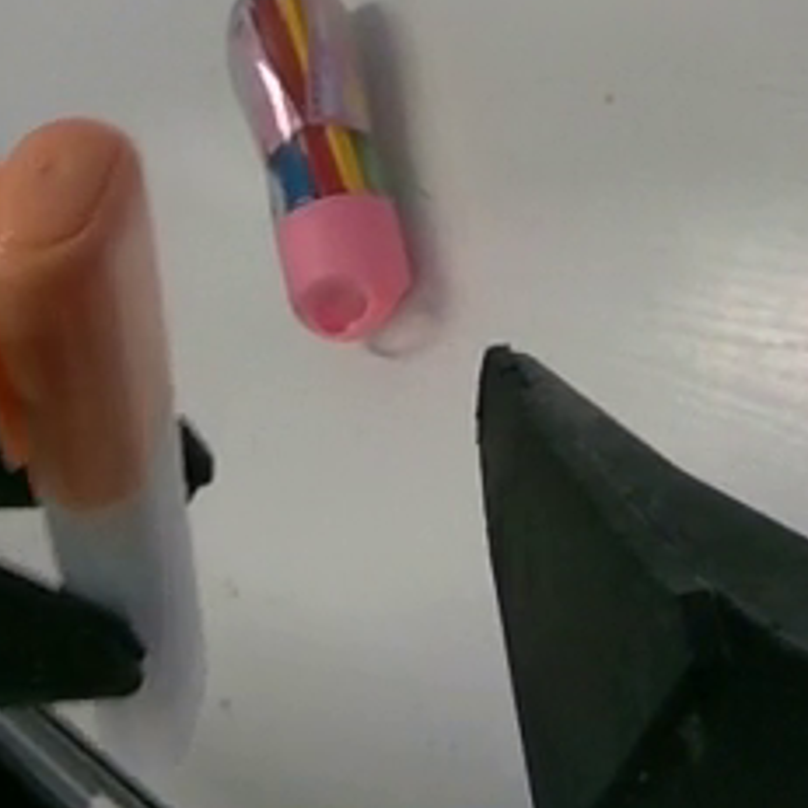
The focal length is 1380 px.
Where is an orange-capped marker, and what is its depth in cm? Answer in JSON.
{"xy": [50, 260], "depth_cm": 13.1}
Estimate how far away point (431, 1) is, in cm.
49.0
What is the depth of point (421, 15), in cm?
49.1
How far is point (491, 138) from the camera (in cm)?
45.4
